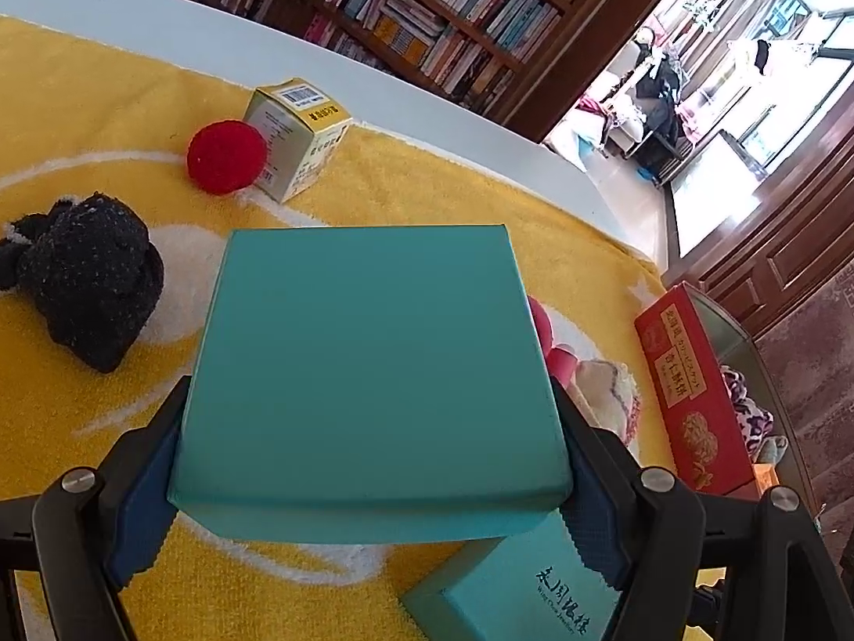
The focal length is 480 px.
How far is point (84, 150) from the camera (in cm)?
22.4
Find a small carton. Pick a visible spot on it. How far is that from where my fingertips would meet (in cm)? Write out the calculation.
Where the fingertips would meet: at (368, 378), depth: about 13.1 cm
Small carton: at (298, 123), depth: about 24.3 cm
Forward = object depth - fingertip depth = 24.3 - 13.1 = 11.2 cm
Right of the fingertips: about -3.6 cm
Down from the fingertips: about -10.2 cm
Total distance = sqrt(forward^2 + right^2 + down^2) = sqrt(11.2^2 + (-3.6)^2 + (-10.2)^2) = 15.6 cm
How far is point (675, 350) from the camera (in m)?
0.337
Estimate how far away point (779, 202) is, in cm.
112.7
